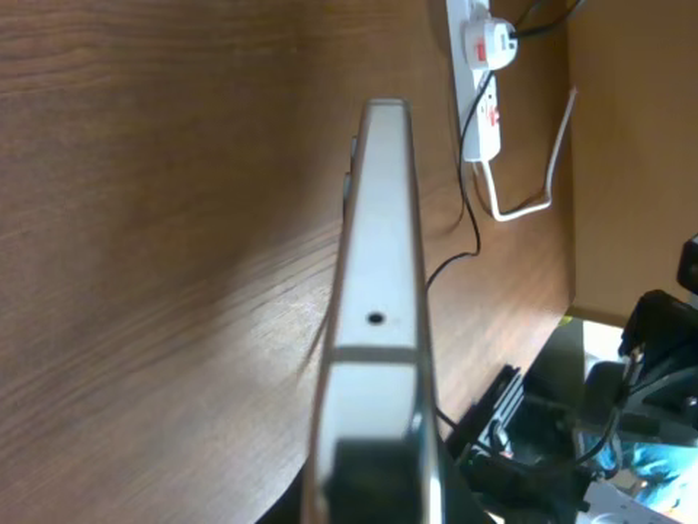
Q: the depth at the point at <109, 425>? I need it in centimetres.
A: approximately 28.5 cm
Q: Of the two, the point at <124, 239> and the point at <601, 236>, which is closest to the camera?
A: the point at <124, 239>
Q: In the actual world, the point at <402, 380> is how far from the point at <64, 38>? I need it in centimetres.
A: approximately 27.4 cm
Q: How far away from the viewer does the point at <295, 405> sit? I need it in centimetres.
A: approximately 39.3 cm
Q: Under 180 cm from the camera, the point at <553, 360>?
A: nope
Q: The point at <402, 380> is how far from the camera? I need it in centimetres.
A: approximately 6.6 cm
Q: Tell me the distance between the point at <109, 425> and the point at <295, 405>. I need it in centimetres.
A: approximately 14.6 cm
Q: If you measured straight from the point at <124, 239> to the point at <553, 360> with a ruler, what would you get? I need it in centimetres.
A: approximately 290.0 cm
